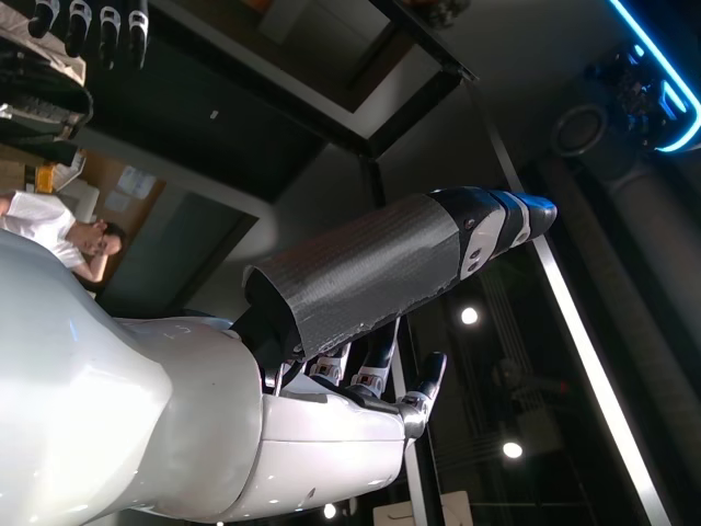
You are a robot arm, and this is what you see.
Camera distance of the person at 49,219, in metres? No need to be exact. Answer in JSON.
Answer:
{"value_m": 1.99}
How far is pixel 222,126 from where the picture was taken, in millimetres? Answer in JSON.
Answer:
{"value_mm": 3330}
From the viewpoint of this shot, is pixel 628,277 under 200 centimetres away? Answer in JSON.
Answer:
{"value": false}
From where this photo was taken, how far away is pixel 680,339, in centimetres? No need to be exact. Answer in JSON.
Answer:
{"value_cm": 248}
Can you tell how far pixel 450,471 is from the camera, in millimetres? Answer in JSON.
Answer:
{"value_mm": 3423}
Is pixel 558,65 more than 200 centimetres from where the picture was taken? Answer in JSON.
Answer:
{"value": true}
